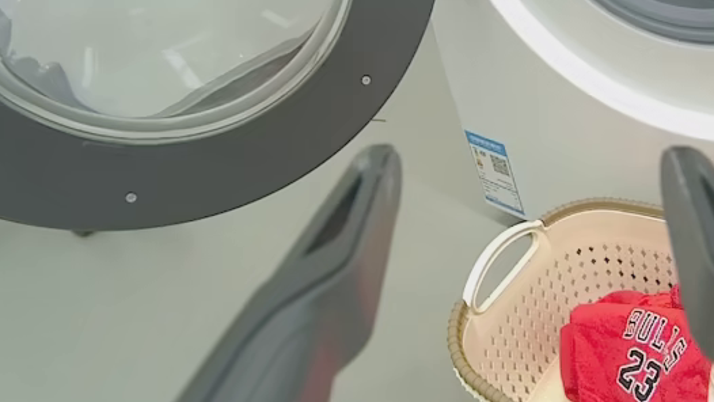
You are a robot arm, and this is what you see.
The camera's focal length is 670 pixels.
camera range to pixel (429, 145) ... 38.3 inches
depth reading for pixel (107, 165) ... 19.8 inches
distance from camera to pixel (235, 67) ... 19.3 inches
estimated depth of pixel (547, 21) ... 21.6 inches
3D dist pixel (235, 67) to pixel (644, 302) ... 13.9 inches
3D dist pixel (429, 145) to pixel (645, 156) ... 18.5 inches
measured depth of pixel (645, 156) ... 20.6 inches
